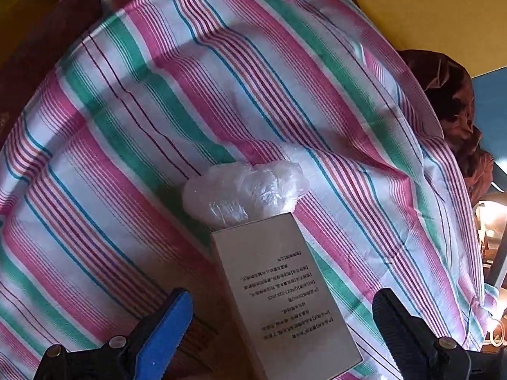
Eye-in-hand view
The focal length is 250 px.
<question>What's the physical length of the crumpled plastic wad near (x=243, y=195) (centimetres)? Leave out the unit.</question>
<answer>7.7</answer>
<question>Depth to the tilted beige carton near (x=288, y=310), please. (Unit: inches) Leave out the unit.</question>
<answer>4.6</answer>
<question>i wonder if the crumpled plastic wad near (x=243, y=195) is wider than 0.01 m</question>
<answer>yep</answer>
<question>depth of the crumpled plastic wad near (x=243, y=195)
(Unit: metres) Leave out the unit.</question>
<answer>0.138</answer>
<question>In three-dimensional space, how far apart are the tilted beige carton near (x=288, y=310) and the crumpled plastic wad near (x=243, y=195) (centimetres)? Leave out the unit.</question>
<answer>6.6</answer>
